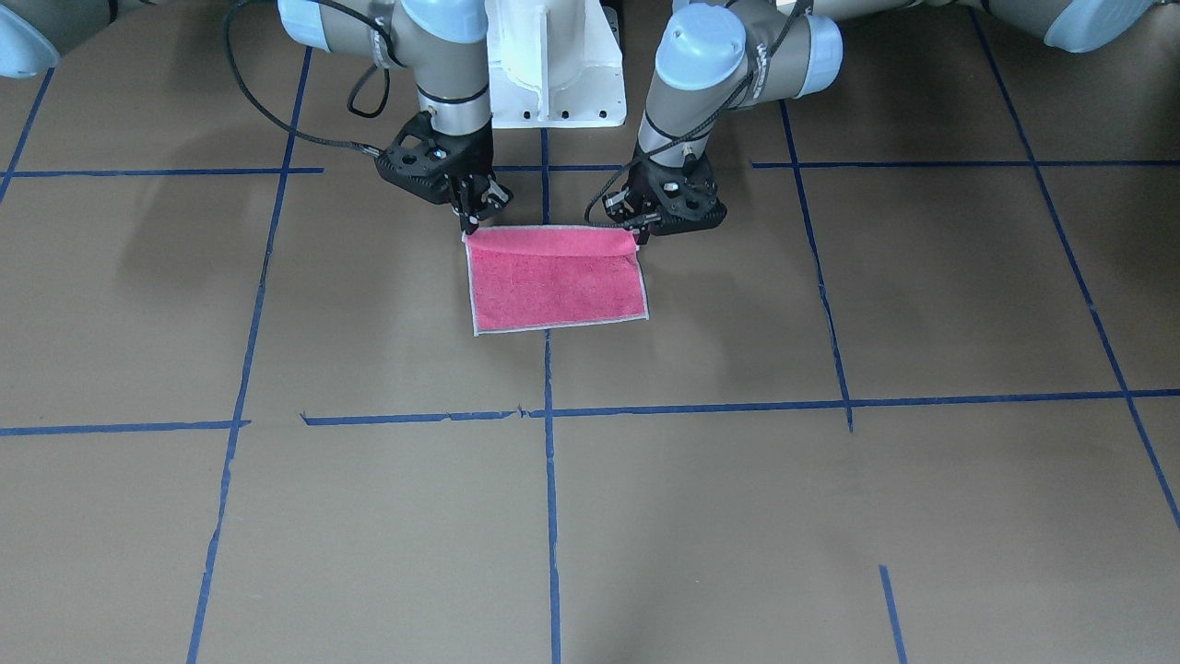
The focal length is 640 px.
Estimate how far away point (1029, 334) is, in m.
0.913
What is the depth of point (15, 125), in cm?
97.3
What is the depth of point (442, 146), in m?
0.677
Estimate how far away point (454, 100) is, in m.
0.639
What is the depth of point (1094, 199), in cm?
101.9
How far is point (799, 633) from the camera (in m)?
0.737
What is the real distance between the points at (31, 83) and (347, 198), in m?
0.560
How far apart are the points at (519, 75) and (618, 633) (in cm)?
83.8
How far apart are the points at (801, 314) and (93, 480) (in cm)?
94.0
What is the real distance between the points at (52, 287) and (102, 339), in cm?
11.8
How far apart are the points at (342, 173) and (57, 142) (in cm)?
43.3
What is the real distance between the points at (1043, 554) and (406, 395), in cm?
82.3
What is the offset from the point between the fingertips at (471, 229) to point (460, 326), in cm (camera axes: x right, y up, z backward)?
-2.1, -12.9, -3.1
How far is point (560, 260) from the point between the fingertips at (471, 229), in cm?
13.8
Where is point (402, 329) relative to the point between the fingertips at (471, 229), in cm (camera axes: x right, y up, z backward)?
-10.0, -13.4, -2.4
